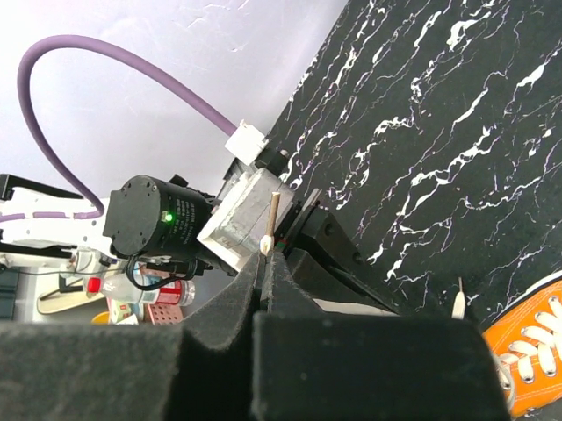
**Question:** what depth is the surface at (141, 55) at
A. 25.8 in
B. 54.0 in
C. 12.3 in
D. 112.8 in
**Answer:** A.

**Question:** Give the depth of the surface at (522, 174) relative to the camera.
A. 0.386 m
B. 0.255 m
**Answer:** A.

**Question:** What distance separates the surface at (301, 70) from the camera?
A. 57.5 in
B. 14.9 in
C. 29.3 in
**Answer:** C.

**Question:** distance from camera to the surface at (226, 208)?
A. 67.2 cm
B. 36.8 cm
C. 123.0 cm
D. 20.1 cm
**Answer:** D.

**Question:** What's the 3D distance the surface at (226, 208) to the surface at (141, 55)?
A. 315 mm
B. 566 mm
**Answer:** B.

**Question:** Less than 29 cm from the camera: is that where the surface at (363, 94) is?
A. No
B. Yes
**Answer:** A.

